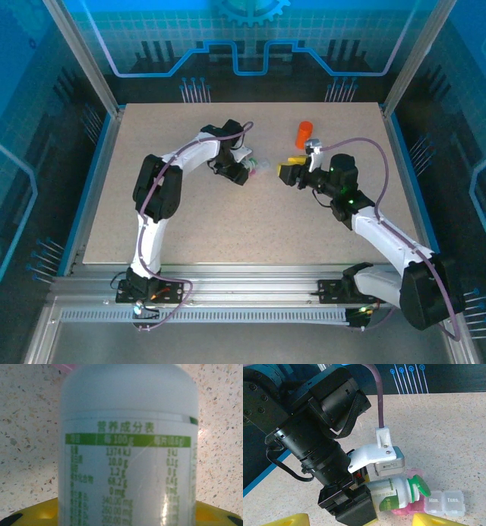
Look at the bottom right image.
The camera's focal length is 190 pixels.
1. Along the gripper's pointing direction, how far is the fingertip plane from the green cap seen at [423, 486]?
168 millimeters.
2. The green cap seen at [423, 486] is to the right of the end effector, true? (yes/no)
Yes.
